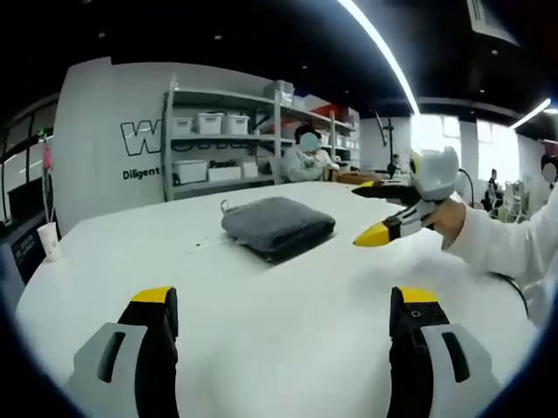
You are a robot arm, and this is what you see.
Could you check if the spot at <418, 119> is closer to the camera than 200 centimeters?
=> no
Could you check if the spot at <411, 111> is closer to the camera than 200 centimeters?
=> no
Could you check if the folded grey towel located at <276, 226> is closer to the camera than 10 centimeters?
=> no
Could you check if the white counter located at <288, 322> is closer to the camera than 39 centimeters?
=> yes
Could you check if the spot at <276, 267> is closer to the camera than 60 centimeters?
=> yes
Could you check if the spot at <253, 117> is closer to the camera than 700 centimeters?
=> yes
